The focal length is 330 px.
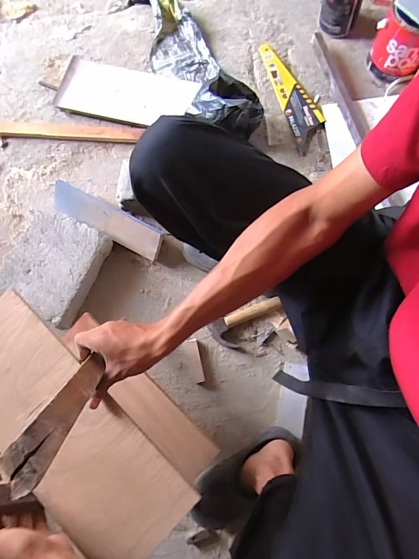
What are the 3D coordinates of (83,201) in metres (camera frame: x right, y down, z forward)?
(-0.320, -0.199, 0.841)

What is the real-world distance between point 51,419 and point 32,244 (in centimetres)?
64.0

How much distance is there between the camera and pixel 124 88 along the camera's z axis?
3.085 feet

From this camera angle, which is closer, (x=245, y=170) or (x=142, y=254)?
(x=245, y=170)

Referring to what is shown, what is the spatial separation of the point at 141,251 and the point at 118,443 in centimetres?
48.9

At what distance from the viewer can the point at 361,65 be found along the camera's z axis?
0.971 metres

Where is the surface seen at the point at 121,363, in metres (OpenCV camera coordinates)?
(-0.115, 0.110, 0.432)

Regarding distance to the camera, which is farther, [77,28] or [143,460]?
[77,28]

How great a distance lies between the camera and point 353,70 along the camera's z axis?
3.166 feet

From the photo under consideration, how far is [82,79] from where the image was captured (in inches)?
37.49

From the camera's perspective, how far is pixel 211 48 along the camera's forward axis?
100.6 cm

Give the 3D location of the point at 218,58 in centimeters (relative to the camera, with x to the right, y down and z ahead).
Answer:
(2.6, -66.7, 99.8)

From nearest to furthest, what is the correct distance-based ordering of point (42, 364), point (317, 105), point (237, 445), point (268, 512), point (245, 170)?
point (245, 170), point (42, 364), point (268, 512), point (237, 445), point (317, 105)

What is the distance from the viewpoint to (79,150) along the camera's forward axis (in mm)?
932

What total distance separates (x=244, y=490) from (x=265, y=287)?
0.464 meters

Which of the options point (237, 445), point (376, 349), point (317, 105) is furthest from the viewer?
point (317, 105)

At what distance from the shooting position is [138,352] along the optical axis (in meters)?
0.429

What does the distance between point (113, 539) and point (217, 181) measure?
0.475 meters

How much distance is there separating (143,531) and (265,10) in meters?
1.345

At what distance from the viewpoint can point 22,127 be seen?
93.1cm

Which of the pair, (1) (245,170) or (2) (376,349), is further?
(1) (245,170)

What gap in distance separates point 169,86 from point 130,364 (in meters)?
0.851

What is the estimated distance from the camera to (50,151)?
928 millimetres
